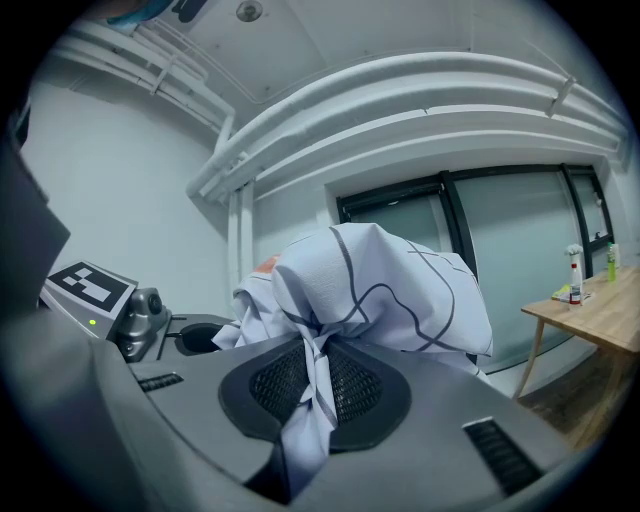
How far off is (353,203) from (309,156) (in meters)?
0.506

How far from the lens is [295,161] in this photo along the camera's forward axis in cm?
103.9

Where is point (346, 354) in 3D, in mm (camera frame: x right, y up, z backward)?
(15, -57, -77)

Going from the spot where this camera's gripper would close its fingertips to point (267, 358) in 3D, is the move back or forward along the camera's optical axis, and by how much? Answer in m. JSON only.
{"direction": "back", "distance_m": 0.043}

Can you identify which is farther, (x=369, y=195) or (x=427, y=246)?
(x=369, y=195)

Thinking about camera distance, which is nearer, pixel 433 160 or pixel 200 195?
pixel 433 160

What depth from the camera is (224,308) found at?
4.101ft

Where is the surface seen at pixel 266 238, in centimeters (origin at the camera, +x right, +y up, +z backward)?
(-45.4, 14.2, -123.4)

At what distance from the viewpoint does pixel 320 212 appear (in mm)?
1029

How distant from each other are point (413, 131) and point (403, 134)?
7.5 centimetres

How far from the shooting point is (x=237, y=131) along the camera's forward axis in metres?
1.213

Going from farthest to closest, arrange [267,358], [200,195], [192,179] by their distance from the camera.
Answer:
[200,195]
[192,179]
[267,358]

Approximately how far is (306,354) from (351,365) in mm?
34

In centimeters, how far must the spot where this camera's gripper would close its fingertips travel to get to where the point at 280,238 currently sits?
112.1

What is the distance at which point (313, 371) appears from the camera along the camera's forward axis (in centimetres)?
9.0

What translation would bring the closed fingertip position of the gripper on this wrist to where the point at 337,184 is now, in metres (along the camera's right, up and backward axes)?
(0.135, 0.570, -0.931)

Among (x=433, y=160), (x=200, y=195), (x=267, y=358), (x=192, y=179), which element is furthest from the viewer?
(x=200, y=195)

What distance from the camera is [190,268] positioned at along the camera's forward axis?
41.07 inches

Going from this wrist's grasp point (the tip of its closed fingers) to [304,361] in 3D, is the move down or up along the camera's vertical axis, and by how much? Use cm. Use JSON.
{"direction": "down", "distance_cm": 2.2}

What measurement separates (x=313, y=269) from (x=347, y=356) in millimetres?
56

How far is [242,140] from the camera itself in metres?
0.710

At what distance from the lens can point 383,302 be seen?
9.9 cm

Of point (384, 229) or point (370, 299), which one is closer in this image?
point (370, 299)

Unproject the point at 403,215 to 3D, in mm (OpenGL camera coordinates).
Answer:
(658, 314, -1080)

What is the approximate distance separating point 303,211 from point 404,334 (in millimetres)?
1086

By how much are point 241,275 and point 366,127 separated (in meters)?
1.353

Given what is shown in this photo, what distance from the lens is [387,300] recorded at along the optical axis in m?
0.099
